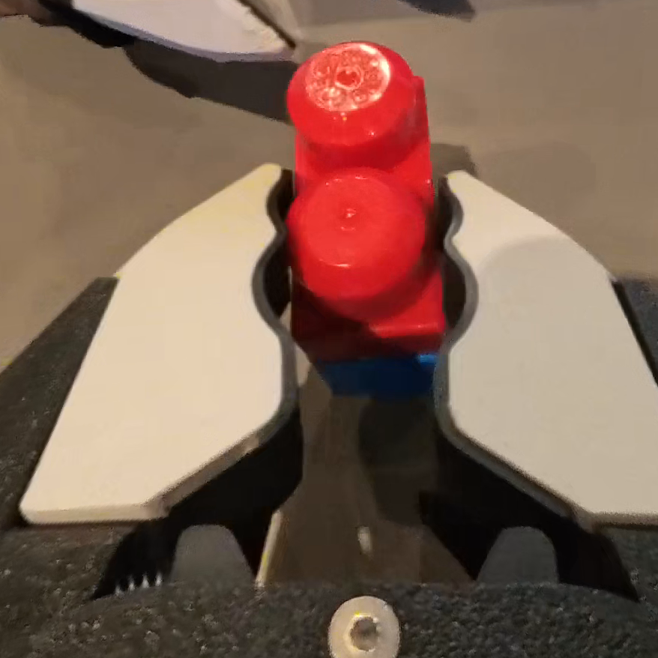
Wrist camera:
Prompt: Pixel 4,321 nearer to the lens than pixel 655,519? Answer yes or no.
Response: No.

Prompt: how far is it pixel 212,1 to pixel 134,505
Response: 11.3 centimetres.

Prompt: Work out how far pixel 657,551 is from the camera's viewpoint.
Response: 6.1 centimetres.

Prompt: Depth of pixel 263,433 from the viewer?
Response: 7.3 centimetres.

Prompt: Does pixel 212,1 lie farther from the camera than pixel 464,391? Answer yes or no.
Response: Yes.

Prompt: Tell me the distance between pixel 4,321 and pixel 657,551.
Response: 19.9 centimetres.

